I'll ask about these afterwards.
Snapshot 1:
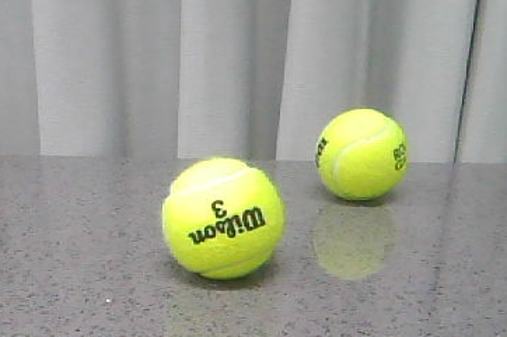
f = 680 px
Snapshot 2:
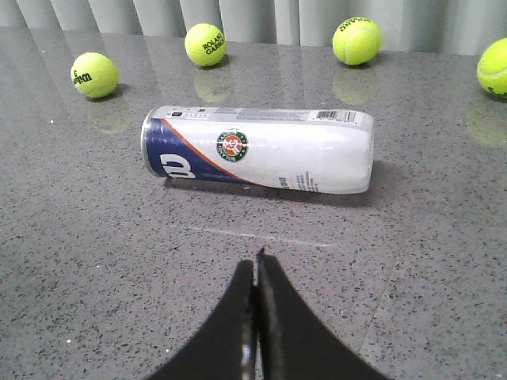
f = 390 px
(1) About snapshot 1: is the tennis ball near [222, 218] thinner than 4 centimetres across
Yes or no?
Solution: No.
